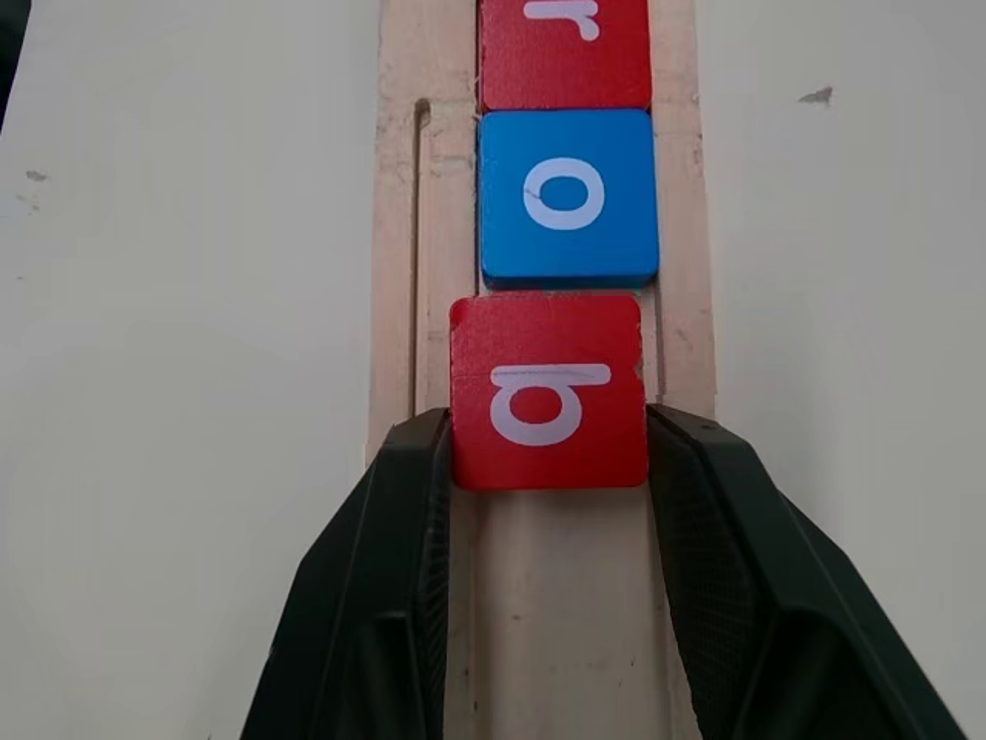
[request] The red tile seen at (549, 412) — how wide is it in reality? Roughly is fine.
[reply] Approx. 3 cm.
